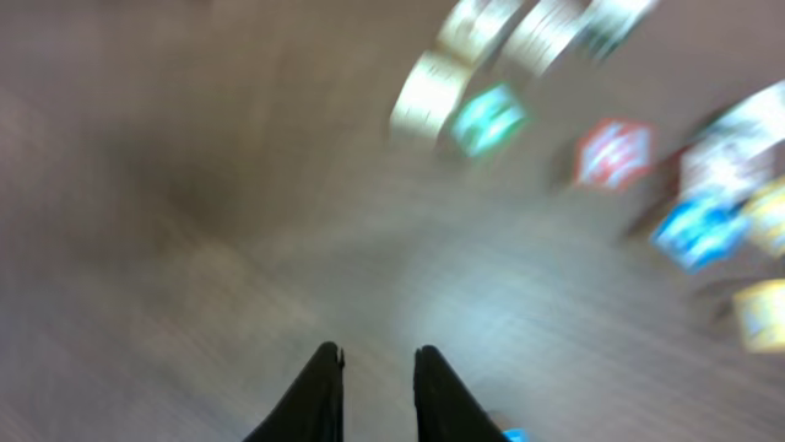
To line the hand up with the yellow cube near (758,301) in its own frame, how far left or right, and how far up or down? 188 millimeters to the right, 51 millimeters down
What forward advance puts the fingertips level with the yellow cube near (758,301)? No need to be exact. About 96 millimeters
